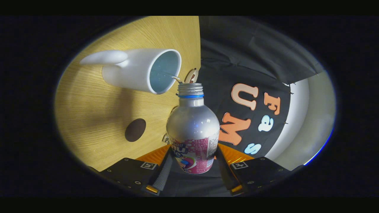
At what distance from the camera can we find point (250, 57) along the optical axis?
0.715 meters

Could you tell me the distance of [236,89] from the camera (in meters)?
0.880

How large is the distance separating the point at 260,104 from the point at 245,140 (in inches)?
19.42

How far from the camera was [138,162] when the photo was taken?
65mm

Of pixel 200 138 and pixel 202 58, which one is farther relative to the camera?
pixel 202 58

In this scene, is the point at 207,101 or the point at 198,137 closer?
the point at 198,137

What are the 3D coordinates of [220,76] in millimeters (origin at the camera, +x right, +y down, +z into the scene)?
(239, -451, 918)

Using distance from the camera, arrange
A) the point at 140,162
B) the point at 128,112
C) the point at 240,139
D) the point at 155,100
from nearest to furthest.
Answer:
the point at 140,162 < the point at 128,112 < the point at 155,100 < the point at 240,139

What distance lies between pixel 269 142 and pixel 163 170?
1206 mm

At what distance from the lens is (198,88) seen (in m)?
0.099

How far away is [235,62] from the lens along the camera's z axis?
0.829 meters

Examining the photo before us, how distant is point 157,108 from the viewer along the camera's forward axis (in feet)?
1.424

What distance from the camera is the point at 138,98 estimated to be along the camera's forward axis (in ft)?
0.881

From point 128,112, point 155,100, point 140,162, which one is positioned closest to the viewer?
point 140,162

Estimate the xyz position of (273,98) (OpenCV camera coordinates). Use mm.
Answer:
(875, -174, 843)

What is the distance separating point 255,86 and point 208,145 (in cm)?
106.3

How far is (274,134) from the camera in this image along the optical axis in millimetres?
799

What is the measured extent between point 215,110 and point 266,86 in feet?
2.450

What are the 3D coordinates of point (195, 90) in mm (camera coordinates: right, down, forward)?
(-2, -26, 98)

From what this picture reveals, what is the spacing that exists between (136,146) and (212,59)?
3.869 feet

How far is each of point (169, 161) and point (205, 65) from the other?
1107 millimetres

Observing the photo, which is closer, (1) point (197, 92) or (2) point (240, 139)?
(1) point (197, 92)

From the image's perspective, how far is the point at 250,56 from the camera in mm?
701
